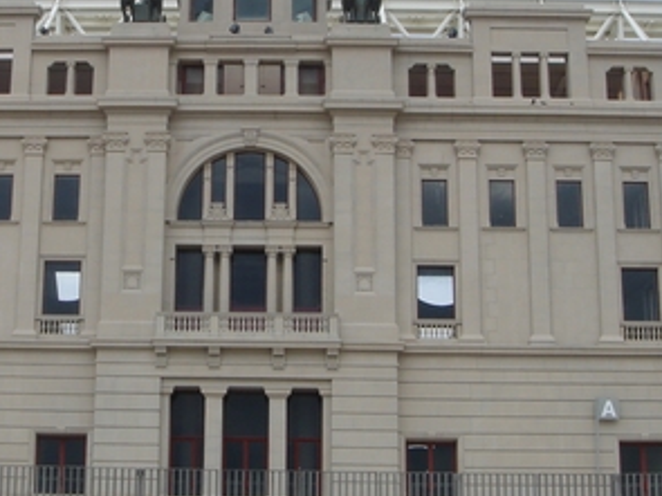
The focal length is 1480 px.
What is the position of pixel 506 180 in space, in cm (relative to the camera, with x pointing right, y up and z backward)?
(629, 244, -5412)

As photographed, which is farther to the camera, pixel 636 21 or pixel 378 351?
pixel 636 21

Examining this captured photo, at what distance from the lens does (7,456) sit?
166 ft

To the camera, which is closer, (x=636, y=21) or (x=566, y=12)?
(x=566, y=12)

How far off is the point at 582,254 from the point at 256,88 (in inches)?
514

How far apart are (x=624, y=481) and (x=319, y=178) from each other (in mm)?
14590

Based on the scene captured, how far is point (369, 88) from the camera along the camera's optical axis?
176 feet

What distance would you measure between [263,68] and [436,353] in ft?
39.9

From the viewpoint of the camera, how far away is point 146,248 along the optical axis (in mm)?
51674

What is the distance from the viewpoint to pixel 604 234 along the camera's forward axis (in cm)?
5346

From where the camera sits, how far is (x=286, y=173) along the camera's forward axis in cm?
5350

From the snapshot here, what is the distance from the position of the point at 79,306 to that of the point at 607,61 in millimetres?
21298

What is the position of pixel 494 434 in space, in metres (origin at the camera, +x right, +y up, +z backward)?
(5.58, -6.37, -51.74)

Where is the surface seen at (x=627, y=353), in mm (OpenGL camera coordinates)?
(10157, -3611, -52291)

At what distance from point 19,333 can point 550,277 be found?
18.9m

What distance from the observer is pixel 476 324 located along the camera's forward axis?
172ft

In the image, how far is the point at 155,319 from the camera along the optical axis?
5062 cm

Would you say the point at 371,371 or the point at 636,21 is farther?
the point at 636,21

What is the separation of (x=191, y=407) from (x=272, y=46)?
13569mm

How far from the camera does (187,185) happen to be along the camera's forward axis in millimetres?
53172

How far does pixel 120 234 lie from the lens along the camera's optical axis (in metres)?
51.9
